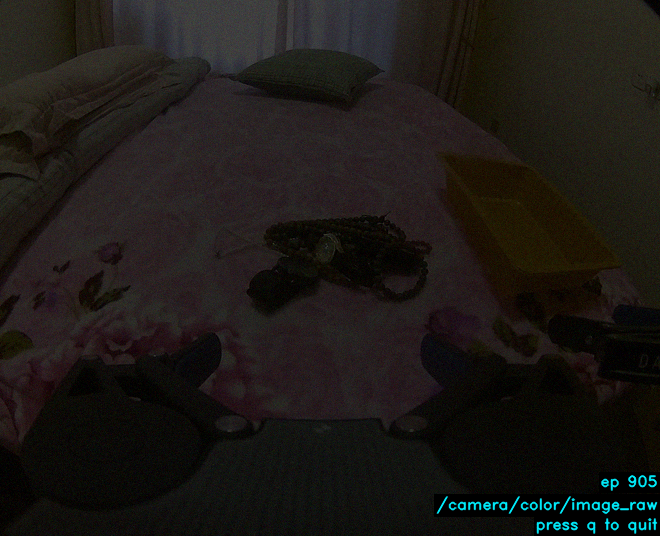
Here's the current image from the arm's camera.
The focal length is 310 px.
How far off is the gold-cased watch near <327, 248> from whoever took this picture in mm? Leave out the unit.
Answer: 310
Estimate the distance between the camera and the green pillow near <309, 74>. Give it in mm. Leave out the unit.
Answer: 815
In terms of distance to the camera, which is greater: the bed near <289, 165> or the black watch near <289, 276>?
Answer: bed
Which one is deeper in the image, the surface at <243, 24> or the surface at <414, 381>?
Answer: surface at <243, 24>
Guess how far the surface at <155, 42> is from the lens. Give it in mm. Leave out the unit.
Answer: 1341
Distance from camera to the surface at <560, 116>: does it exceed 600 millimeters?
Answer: yes
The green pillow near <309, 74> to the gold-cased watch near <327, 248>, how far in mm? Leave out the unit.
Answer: 751
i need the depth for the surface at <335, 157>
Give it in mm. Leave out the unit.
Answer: 540
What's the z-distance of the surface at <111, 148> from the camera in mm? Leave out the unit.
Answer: 529
